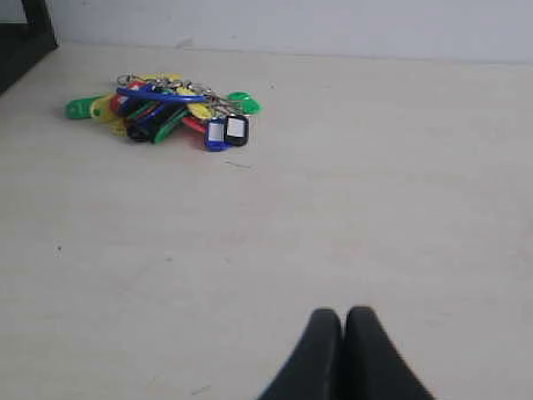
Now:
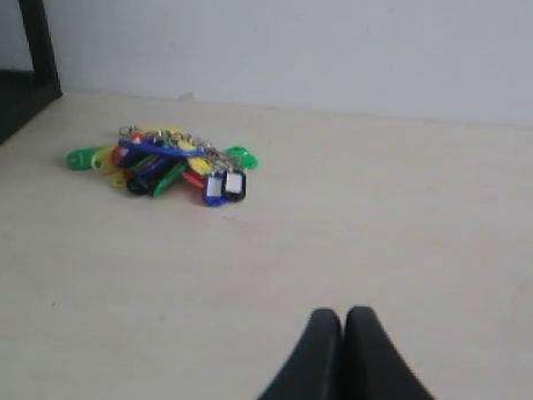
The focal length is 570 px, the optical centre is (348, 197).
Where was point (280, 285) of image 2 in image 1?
[286, 227]
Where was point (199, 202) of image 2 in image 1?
[201, 147]
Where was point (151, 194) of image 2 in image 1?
[152, 140]
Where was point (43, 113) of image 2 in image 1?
[40, 64]
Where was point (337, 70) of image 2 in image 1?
[339, 9]
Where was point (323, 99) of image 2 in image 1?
[326, 41]
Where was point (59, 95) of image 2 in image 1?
[55, 47]
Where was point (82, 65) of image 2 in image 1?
[77, 14]
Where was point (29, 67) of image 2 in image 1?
[22, 19]
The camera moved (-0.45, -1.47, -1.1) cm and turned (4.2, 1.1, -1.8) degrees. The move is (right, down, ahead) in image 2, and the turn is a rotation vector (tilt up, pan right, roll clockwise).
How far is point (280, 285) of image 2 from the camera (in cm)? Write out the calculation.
Same point in image 1: (286, 227)
Lens distortion: small
With the camera's turn undone = (286, 227) rotated by (-4.2, -1.1, 1.8) degrees = (273, 267)
Disparity in y = 267 − 285 = -18 px
Pixels from centre = 267 − 197 = 70 px
Depth = (focal length × move down − pixels from centre × move ahead) ÷ disparity = (570 × (-1.47) − 70 × (-1.1)) ÷ (-18) = (-837.9 − (-77)) ÷ (-18) = -760.9 ÷ (-18) = 42.3 cm
